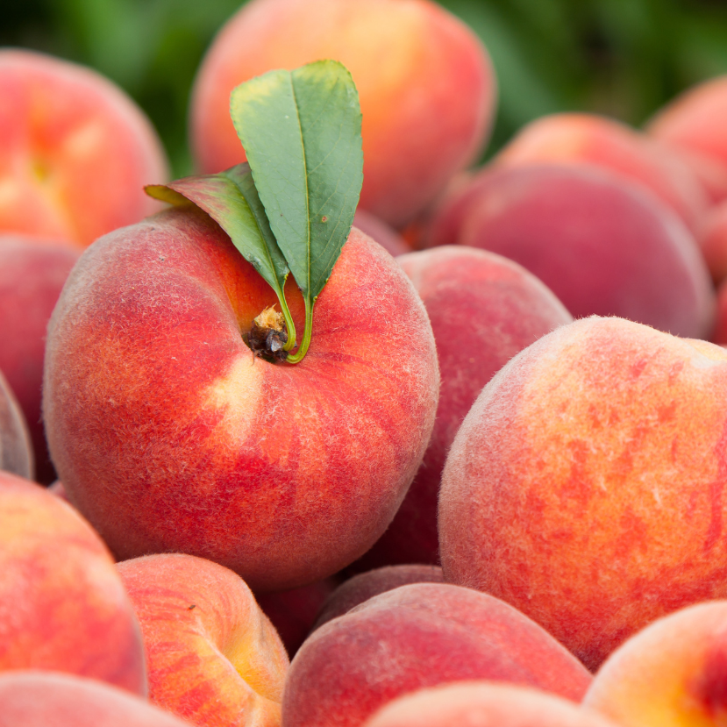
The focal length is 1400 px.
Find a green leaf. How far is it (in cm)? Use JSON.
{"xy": [304, 160], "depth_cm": 27.2}
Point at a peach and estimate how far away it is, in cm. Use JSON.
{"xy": [232, 407], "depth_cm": 24.6}
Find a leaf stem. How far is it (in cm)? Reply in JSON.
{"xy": [305, 333], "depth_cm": 25.9}
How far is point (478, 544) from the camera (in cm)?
24.9
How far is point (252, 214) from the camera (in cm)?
26.7
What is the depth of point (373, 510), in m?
0.26
